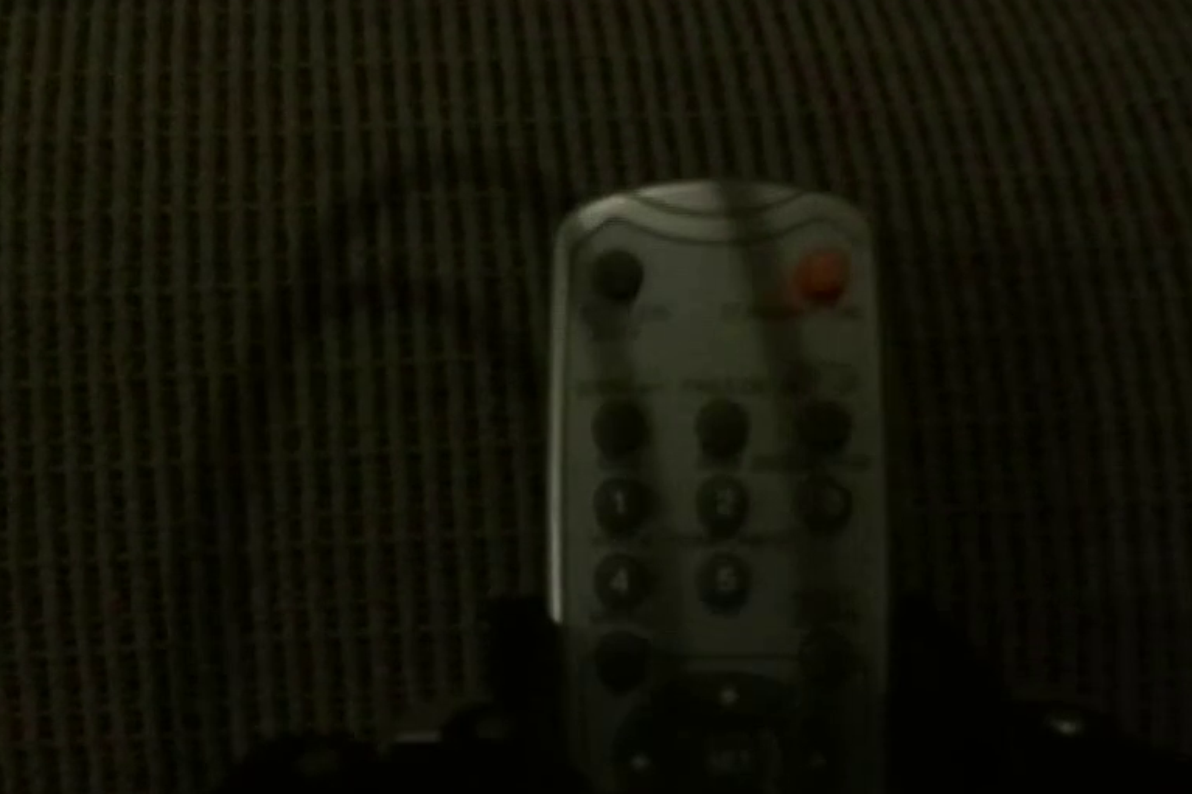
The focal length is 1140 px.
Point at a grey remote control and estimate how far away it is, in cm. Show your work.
Position in the image: (721, 547)
Edges: (550, 553), (886, 553)
Span in pixels = 886 - 550 = 336 px
Physical span ≈ 4.6 cm
Depth = focal length × physical span / span in pixels = 1140 × 4.6 / 336 = 15.6 cm
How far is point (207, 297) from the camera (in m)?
0.189
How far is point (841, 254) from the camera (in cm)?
15.5
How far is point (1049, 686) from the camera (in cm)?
18.6
